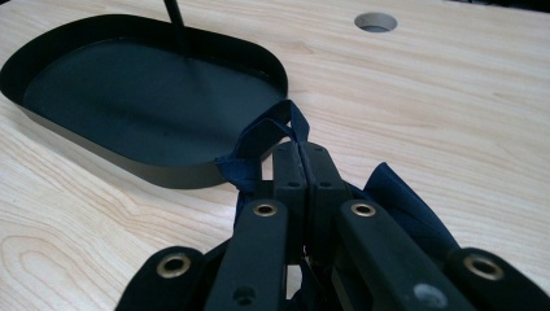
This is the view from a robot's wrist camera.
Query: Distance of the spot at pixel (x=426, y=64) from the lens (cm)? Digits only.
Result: 27.9
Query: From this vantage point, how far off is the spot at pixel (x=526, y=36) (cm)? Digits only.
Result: 29.7
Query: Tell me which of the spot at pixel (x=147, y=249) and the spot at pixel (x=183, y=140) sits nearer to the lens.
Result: spot at pixel (x=147, y=249)
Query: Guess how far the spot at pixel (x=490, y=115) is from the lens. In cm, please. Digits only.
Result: 23.2
